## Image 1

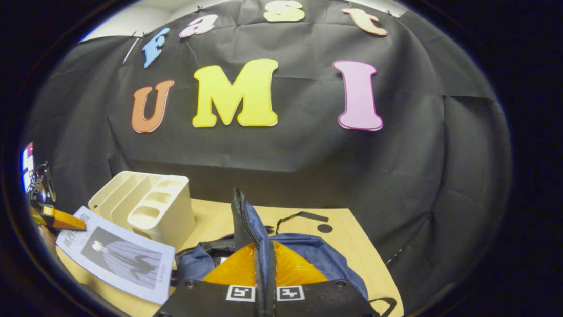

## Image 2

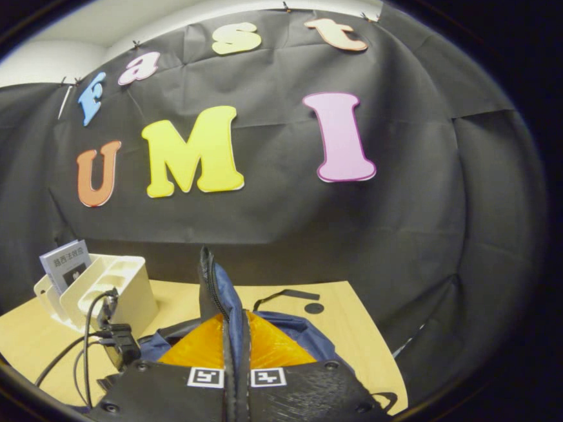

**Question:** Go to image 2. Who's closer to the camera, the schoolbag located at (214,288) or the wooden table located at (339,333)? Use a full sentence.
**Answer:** Weighing the schoolbag located at (214,288) against the wooden table located at (339,333) for camera distance, the nearer is the schoolbag.

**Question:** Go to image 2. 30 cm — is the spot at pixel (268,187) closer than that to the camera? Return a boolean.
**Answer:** False

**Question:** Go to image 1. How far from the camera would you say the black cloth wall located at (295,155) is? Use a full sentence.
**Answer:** Seen from the camera, the black cloth wall located at (295,155) lies at a depth of 59 cm.

